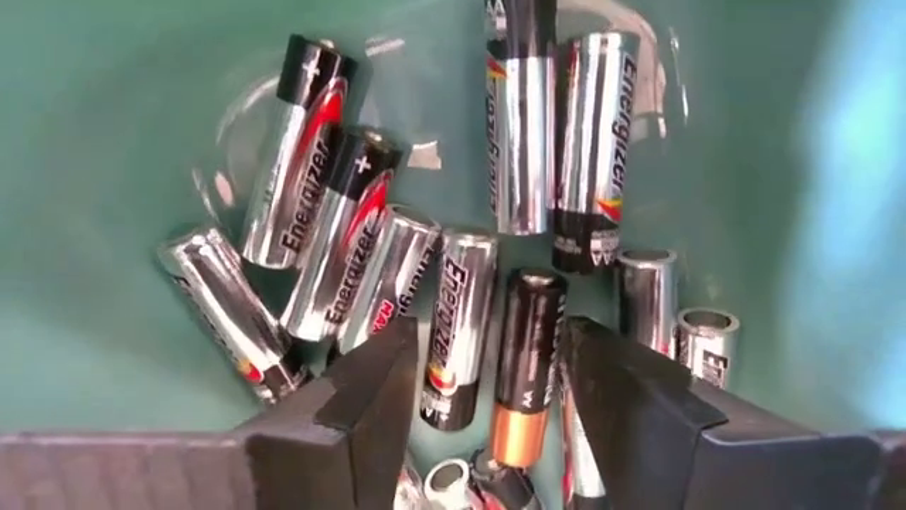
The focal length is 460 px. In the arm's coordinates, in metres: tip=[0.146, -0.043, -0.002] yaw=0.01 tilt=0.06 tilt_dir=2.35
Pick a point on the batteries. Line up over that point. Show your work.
Batteries: pixel (467, 269)
Going straight down, the gripper lands at: (498, 338)
Offset right in the image: about -0.008 m
Offset up in the image: about 0.020 m
Image right, in the arm's axes = (cos(yaw), sin(yaw)) = (cos(0.01), sin(0.01)) = (1.000, 0.010)
Image up, in the arm's axes = (-sin(yaw), cos(yaw)) = (-0.010, 1.000)
Move = offset right * image right + offset up * image up = -0.008 * (1.000, 0.010) + 0.020 * (-0.010, 1.000) = (-0.008, 0.020) m
New position = tip + move = (0.146, -0.043) + (-0.008, 0.020) = (0.138, -0.023) m
Distance to move = sqrt((-0.008)^2 + 0.020^2) = 0.022 m
Already lined up (within 0.02 m)? 0.022 >= 0.02, so no
